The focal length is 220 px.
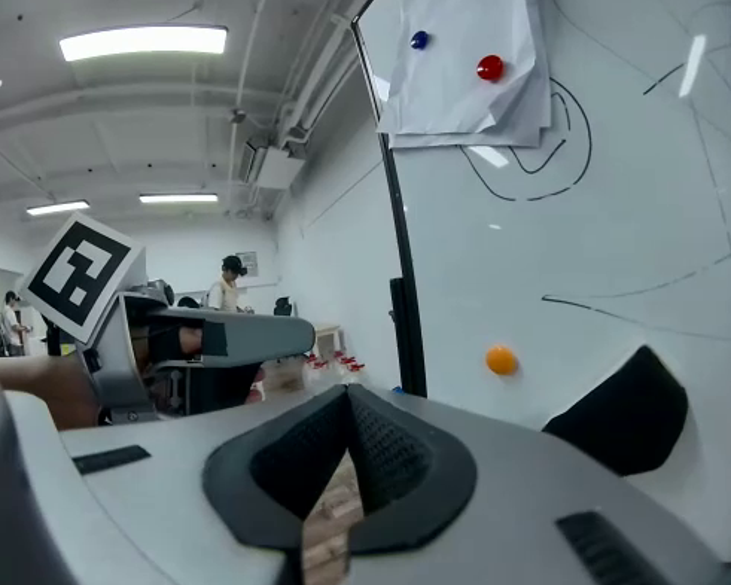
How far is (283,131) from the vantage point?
6.482 feet

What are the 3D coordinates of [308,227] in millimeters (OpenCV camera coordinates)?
(-803, -934, 3047)

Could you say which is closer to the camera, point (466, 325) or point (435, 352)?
point (466, 325)

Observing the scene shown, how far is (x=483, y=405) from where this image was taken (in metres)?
0.228

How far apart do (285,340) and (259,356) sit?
0.84 inches

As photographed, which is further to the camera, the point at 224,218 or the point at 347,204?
the point at 224,218

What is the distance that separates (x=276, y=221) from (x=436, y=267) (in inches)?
185.99

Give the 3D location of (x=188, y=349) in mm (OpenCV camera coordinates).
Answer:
(-103, 35, 108)

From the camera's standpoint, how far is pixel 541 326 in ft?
0.575

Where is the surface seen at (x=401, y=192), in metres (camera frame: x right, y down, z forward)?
(0.051, -0.138, 0.293)

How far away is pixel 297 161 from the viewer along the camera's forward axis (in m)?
2.486

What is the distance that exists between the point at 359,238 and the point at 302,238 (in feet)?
5.013

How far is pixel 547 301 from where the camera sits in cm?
16.9

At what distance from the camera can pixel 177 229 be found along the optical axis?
338.8 centimetres

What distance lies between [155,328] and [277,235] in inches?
184.59

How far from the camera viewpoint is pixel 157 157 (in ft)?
7.150

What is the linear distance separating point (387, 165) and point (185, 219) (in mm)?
4888

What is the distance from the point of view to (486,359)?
216 mm

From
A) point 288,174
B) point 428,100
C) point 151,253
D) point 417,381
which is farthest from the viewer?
point 151,253

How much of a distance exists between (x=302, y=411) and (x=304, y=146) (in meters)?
3.119

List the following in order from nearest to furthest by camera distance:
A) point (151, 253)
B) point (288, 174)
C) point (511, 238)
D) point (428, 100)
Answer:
point (511, 238), point (428, 100), point (288, 174), point (151, 253)

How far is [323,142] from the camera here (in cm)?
244.3

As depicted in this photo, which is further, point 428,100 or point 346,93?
point 346,93
